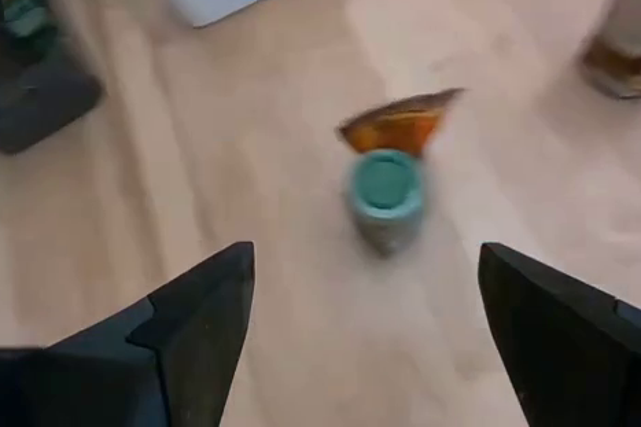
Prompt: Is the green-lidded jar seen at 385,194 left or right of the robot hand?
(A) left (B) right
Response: B

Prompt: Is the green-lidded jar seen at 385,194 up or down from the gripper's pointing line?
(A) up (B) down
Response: B

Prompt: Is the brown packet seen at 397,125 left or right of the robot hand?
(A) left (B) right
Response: B

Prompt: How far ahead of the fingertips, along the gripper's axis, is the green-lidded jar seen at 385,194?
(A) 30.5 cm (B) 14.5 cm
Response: B

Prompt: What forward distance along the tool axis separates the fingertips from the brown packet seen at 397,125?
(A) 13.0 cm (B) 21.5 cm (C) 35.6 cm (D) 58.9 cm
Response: B

